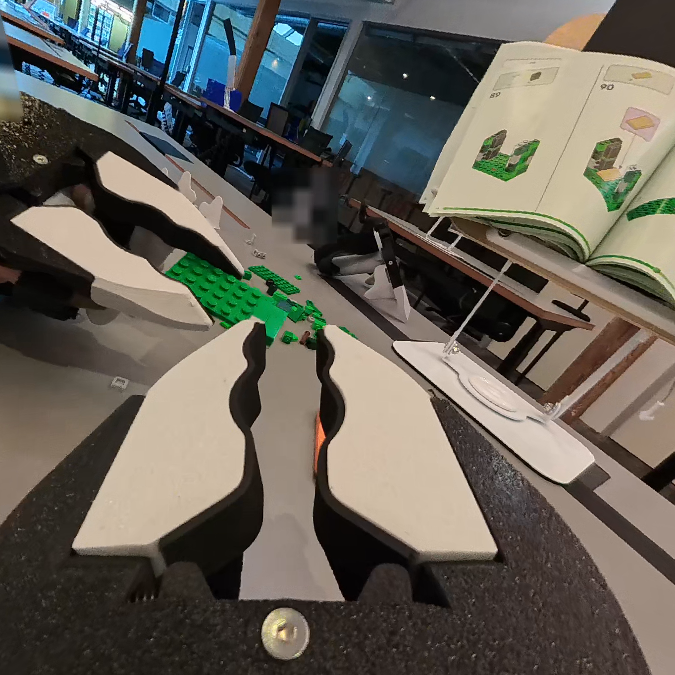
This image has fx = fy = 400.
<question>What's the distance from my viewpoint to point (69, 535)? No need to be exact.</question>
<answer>It's roughly 2 in from the lens.</answer>
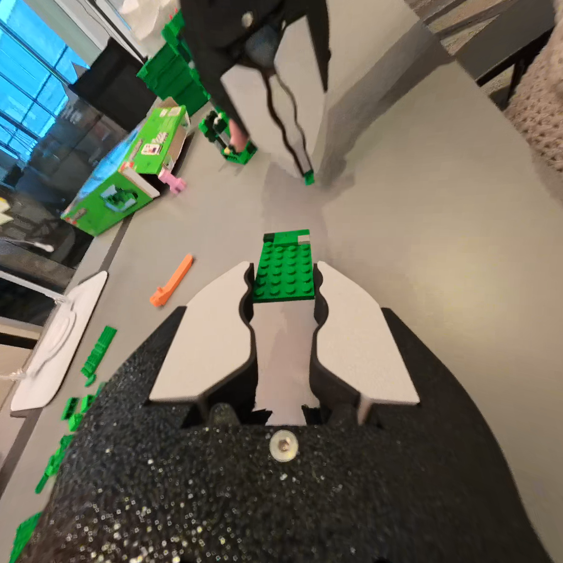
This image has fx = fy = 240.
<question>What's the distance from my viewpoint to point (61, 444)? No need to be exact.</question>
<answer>It's roughly 10 in from the lens.</answer>
